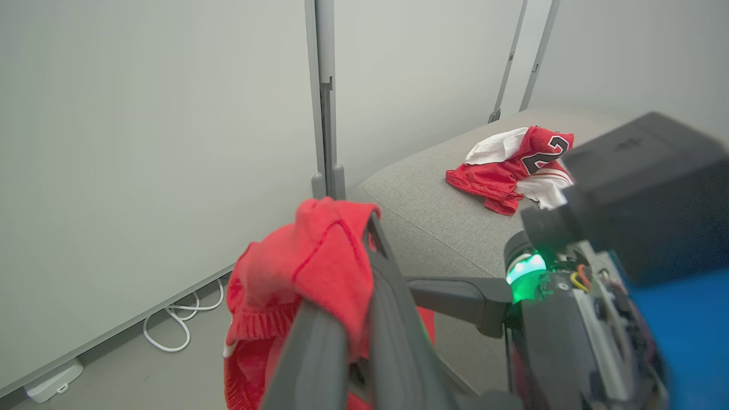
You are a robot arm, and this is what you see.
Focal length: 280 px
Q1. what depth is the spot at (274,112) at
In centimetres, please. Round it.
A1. 63

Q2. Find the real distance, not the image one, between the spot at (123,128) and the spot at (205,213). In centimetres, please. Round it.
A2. 23

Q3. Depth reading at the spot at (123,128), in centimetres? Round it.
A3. 45

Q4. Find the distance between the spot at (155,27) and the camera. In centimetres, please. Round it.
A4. 42

